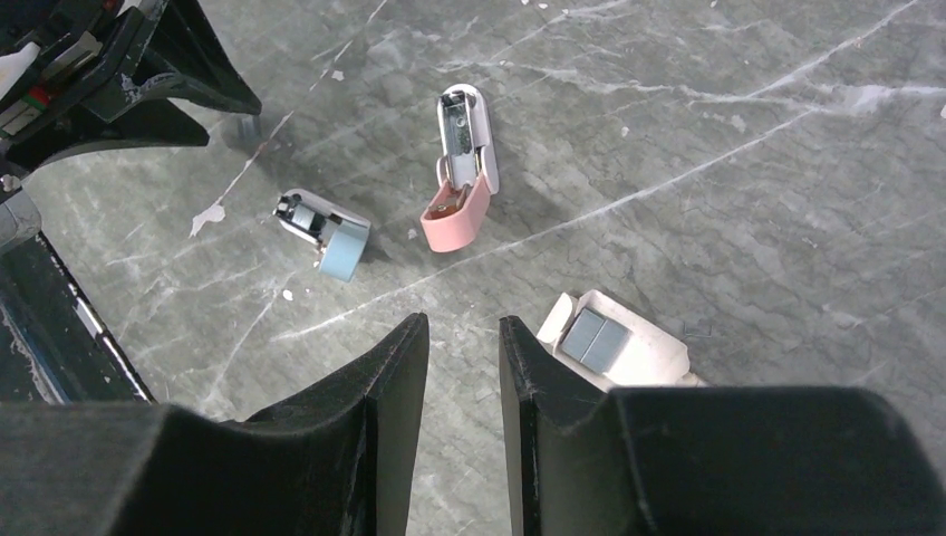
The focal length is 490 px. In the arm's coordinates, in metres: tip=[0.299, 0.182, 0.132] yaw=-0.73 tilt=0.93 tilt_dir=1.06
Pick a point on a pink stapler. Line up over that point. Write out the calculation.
Pink stapler: at (467, 173)
Going straight down, the gripper lands at: (536, 306)
Gap right in the image ≈ -0.031 m
Gap up in the image ≈ 0.071 m
Image right, in the arm's axes = (cos(yaw), sin(yaw)) = (cos(-0.73), sin(-0.73)) = (0.745, -0.667)
Image up, in the arm's axes = (-sin(yaw), cos(yaw)) = (0.667, 0.745)
Move = gap right × image right + gap up × image up = -0.031 × (0.745, -0.667) + 0.071 × (0.667, 0.745) = (0.024, 0.074) m
Target = tip + move = (0.299, 0.182) + (0.024, 0.074) = (0.323, 0.256) m
Length of the move = √(0.024² + 0.074²) = 0.078 m
Lined up before moving (within 0.02 m)? 0.078 ≥ 0.02, so no
